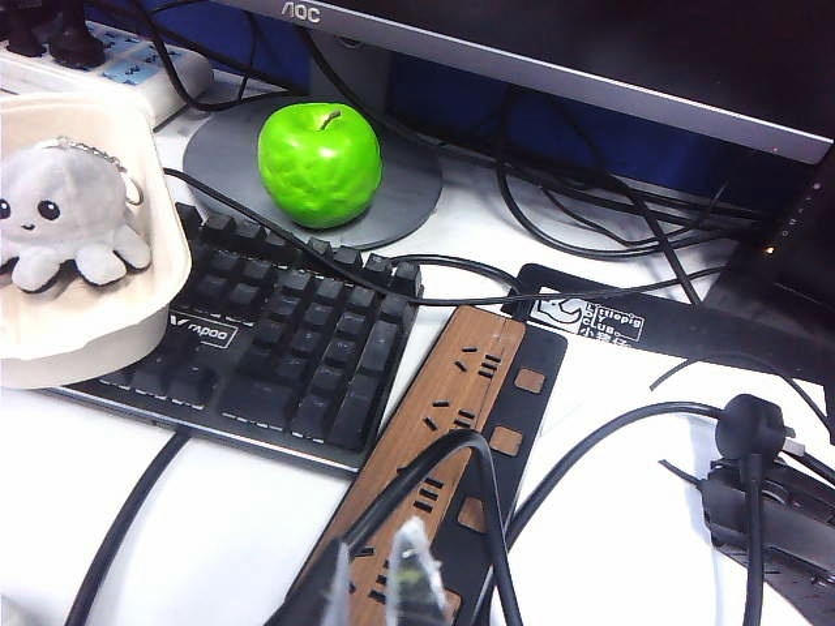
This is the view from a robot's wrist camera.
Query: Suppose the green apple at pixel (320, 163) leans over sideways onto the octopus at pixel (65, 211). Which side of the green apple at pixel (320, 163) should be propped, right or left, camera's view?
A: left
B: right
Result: A: left
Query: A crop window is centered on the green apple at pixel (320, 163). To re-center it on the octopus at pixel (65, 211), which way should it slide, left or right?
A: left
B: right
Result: A: left
